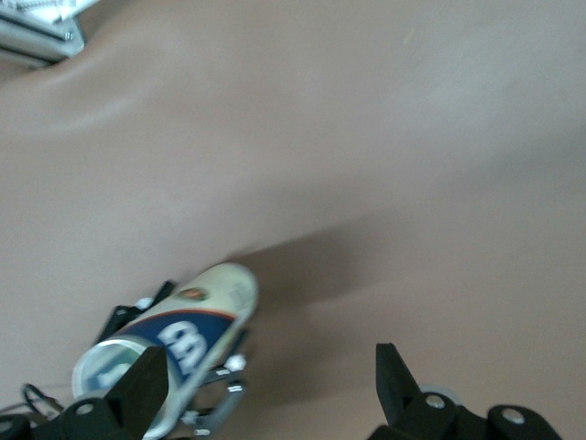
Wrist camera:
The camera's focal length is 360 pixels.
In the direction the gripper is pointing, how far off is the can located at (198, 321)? approx. 0.129 m
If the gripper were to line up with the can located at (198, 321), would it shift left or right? left
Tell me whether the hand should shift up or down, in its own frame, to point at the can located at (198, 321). down
